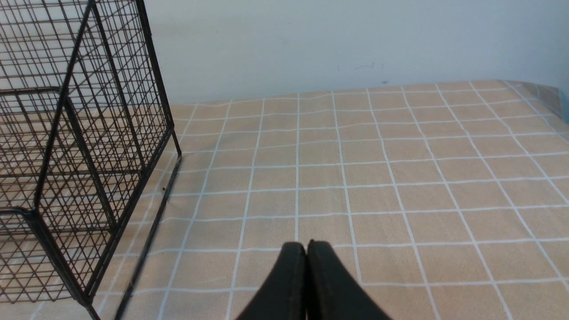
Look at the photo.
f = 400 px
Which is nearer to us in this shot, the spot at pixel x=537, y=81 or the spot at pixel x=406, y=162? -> spot at pixel x=406, y=162
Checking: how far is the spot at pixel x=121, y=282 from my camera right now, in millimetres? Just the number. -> 364
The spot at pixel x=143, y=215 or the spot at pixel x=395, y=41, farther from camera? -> spot at pixel x=395, y=41
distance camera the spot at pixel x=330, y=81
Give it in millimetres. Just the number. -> 668
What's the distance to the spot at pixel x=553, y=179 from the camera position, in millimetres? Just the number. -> 440
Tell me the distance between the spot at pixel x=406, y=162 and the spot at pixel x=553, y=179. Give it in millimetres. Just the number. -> 155
